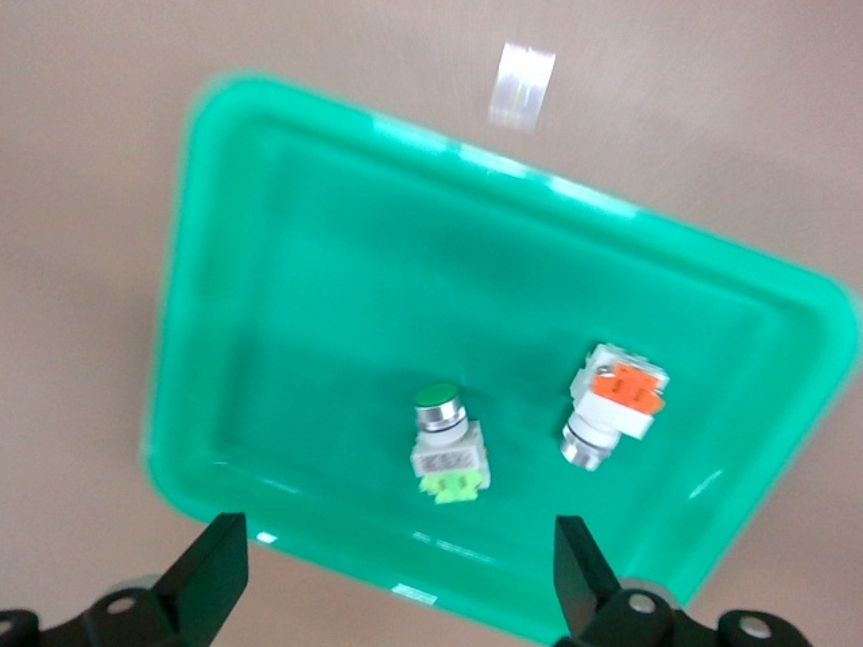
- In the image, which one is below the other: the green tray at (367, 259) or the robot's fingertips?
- the robot's fingertips
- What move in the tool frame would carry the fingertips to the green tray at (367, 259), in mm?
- left 27 mm, then up 89 mm, then forward 128 mm
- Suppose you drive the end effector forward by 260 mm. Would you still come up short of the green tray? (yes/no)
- no
